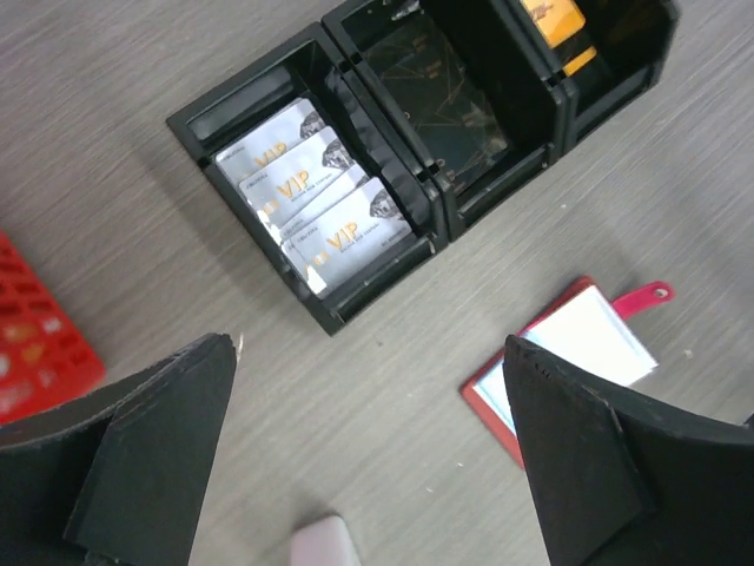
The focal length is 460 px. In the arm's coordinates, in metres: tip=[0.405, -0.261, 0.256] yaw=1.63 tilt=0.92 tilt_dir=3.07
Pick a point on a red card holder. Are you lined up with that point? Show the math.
Red card holder: pixel (655, 294)
Going straight down, the gripper lands at: (325, 320)
Gap right in the image ≈ 0.296 m
Gap up in the image ≈ 0.021 m
Image right, in the arm's axes = (cos(yaw), sin(yaw)) = (cos(1.63), sin(1.63)) = (-0.059, 0.998)
Image up, in the arm's axes = (-sin(yaw), cos(yaw)) = (-0.998, -0.059)
Move = gap right · image right + gap up · image up = 0.296 · (-0.059, 0.998) + 0.021 · (-0.998, -0.059) = (-0.038, 0.294) m
Target = tip + move = (0.405, -0.261) + (-0.038, 0.294) = (0.367, 0.033) m
Distance to move = √((-0.038)² + 0.294²) = 0.296 m
Lined up (within 0.02 m)? 0.296 ≥ 0.02, so no
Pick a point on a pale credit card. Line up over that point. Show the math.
Pale credit card: pixel (278, 191)
Going straight down, the gripper lands at: (325, 320)
Gap right in the image ≈ -0.034 m
Gap up in the image ≈ 0.098 m
Image right, in the arm's axes = (cos(yaw), sin(yaw)) = (cos(1.63), sin(1.63)) = (-0.059, 0.998)
Image up, in the arm's axes = (-sin(yaw), cos(yaw)) = (-0.998, -0.059)
Move = gap right · image right + gap up · image up = -0.034 · (-0.059, 0.998) + 0.098 · (-0.998, -0.059) = (-0.096, -0.040) m
Target = tip + move = (0.405, -0.261) + (-0.096, -0.040) = (0.309, -0.301) m
Distance to move = √((-0.096)² + (-0.040)²) = 0.104 m
Lined up to begin with (within 0.02 m)? 0.104 ≥ 0.02, so no
